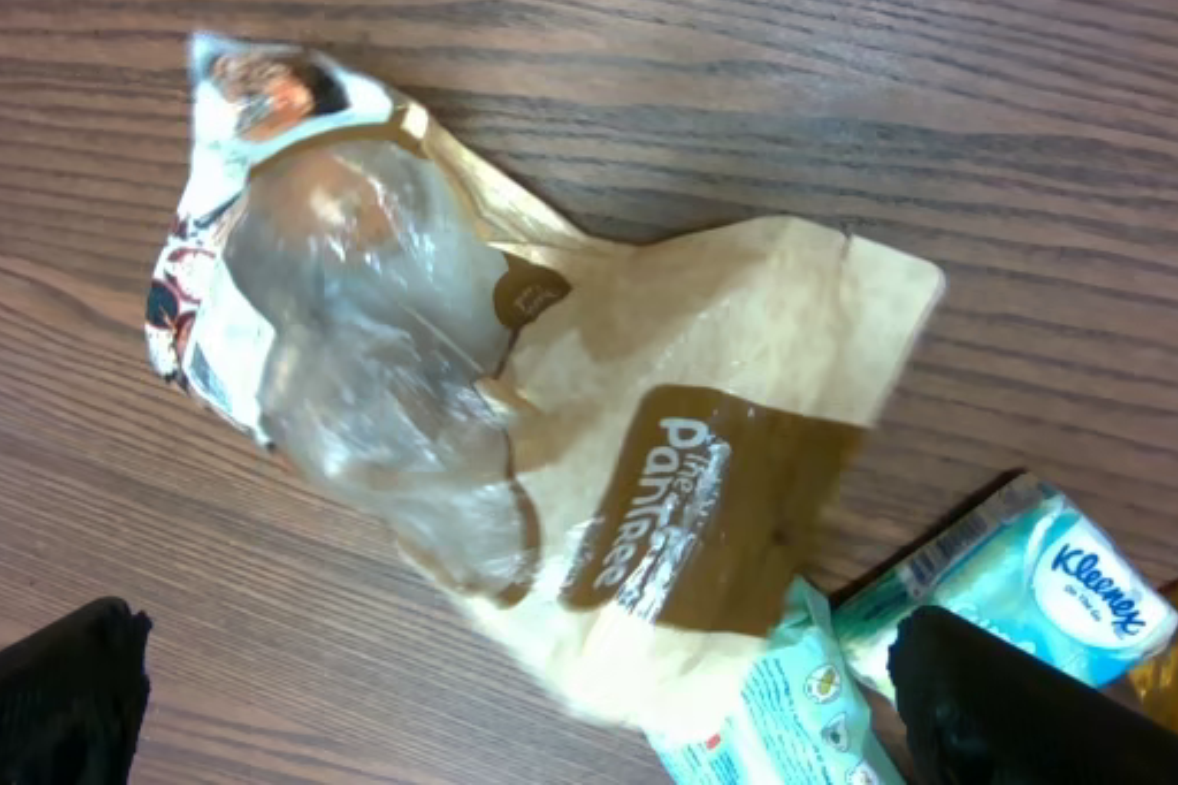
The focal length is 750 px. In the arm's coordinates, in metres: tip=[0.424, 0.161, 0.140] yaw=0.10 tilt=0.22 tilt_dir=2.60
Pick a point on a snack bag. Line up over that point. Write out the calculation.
Snack bag: at (587, 404)
Where the gripper would land: (604, 407)
Gap right in the image ≈ -0.005 m
Gap up in the image ≈ 0.000 m
Image right, in the arm's axes = (cos(yaw), sin(yaw)) = (cos(0.10), sin(0.10)) = (0.995, 0.100)
Image up, in the arm's axes = (-sin(yaw), cos(yaw)) = (-0.100, 0.995)
Move = gap right × image right + gap up × image up = -0.005 × (0.995, 0.100) + 0.000 × (-0.100, 0.995) = (-0.005, -0.001) m
Goal = tip + move = (0.424, 0.161) + (-0.005, -0.001) = (0.419, 0.160) m
Length of the move = √((-0.005)² + (-0.001)²) = 0.005 m
Lined up already (within 0.02 m)? 0.005 < 0.02, so yes
